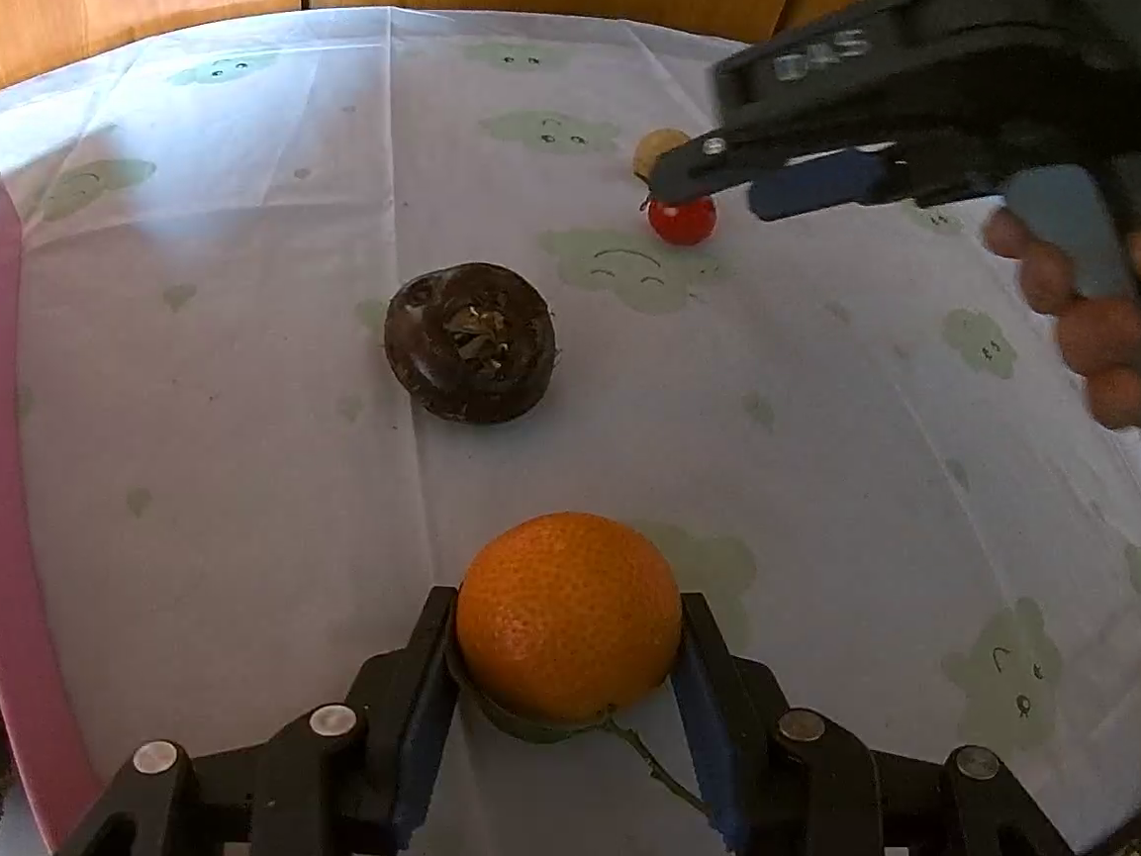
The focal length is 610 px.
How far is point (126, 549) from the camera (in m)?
0.112
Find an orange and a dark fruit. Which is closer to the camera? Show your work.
Orange: pixel (566, 624), depth: about 9.1 cm
Dark fruit: pixel (467, 334), depth: about 14.0 cm
Depths: 9.1 < 14.0
Closer to the camera: orange
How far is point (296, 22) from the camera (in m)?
0.287
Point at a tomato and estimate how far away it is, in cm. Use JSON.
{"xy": [681, 223], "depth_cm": 20.7}
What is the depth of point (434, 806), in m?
0.100
